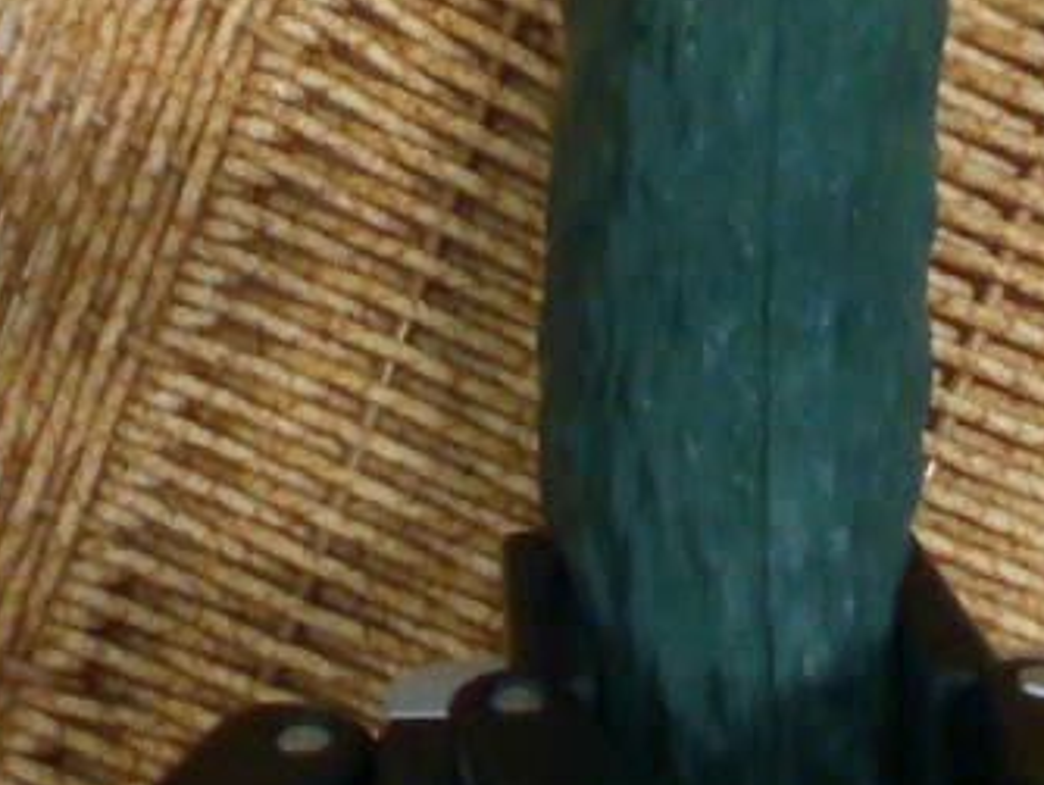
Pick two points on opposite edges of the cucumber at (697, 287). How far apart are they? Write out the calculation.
Physical span: about 3.4 cm
Edge pixels: (547, 278), (924, 302)
Span in the image = sqrt((924 - 547)^2 + (302 - 278)^2) = 378 px
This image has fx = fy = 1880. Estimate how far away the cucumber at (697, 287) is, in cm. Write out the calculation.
Depth = focal length * physical span / span in the image = 1880 * 3.4 / 378 = 16.9 cm
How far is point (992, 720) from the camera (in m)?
0.14
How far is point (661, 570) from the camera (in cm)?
16.5
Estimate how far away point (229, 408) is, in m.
0.22
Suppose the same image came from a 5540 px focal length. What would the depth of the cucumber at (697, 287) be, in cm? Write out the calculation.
Depth = focal length * physical span / span in the image = 5540 * 3.4 / 378 = 49.8 cm
